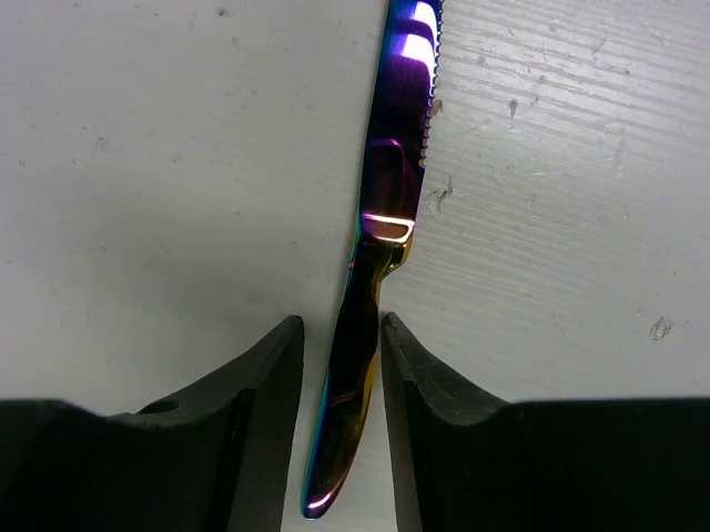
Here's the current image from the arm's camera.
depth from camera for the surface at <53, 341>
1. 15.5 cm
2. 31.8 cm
1

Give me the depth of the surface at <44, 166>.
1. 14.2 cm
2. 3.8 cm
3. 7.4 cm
1

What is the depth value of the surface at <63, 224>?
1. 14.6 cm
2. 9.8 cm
1

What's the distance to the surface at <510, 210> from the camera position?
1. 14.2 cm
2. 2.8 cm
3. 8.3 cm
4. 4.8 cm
1

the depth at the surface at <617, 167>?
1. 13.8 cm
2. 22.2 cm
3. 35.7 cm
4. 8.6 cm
1

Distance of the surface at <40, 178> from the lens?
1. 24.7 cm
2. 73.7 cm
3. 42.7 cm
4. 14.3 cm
4

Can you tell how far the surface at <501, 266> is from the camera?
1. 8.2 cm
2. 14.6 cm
2

